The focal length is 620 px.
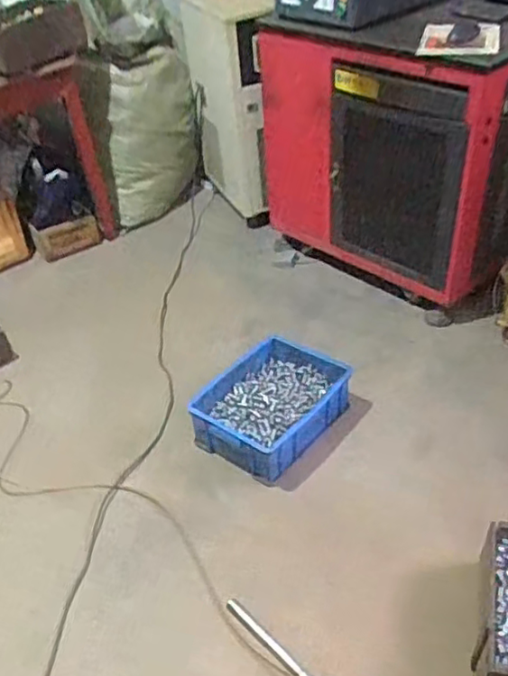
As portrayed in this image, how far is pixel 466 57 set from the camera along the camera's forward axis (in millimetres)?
1823

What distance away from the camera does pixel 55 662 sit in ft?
4.232

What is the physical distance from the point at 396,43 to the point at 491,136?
0.506 m

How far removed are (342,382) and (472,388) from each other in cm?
42.7

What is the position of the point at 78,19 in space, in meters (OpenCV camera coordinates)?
(-0.630, -1.100, 2.505)

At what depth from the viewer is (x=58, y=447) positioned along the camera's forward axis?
1904 millimetres

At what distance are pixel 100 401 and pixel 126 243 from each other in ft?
3.086

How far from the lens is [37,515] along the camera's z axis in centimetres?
167.3

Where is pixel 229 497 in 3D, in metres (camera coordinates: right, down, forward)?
(-0.064, 0.427, 1.584)

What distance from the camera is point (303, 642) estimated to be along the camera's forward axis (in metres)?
1.323

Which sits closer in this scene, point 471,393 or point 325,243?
point 471,393

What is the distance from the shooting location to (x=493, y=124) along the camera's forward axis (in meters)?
1.922

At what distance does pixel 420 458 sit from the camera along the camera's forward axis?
163.9cm

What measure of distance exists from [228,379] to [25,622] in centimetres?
86.3

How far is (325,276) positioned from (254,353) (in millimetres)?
693

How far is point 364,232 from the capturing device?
8.204 ft

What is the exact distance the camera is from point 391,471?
1604 mm

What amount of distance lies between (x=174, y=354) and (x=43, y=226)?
0.959m

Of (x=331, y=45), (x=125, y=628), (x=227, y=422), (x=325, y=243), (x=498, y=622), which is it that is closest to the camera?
(x=498, y=622)

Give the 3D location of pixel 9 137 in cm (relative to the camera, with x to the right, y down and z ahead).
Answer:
(-92.9, -72.6, 257.0)

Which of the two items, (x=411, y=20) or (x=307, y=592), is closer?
(x=307, y=592)

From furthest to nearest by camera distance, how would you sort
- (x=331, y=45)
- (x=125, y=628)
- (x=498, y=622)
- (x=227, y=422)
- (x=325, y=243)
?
(x=325, y=243)
(x=331, y=45)
(x=227, y=422)
(x=125, y=628)
(x=498, y=622)
